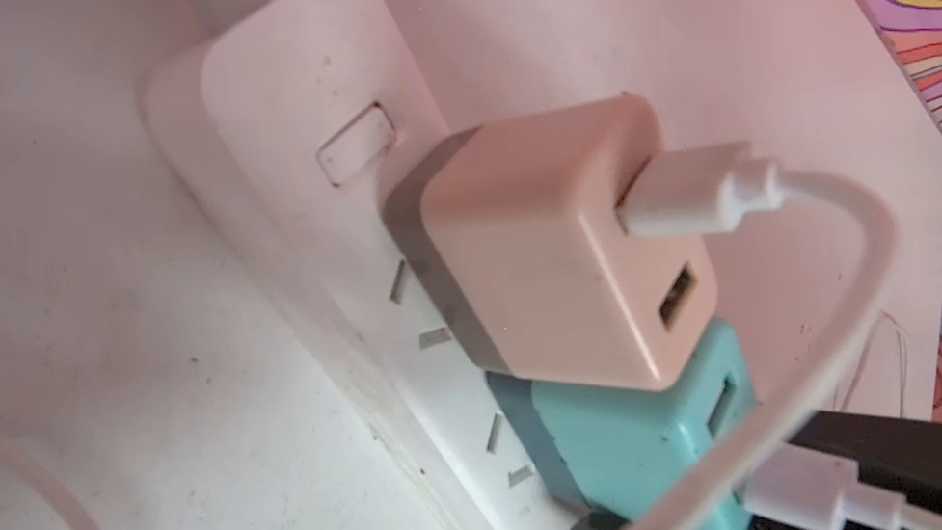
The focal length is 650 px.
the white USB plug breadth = 1 centimetre
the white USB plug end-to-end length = 2 centimetres
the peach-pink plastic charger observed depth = 9 centimetres
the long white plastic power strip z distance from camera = 10 centimetres
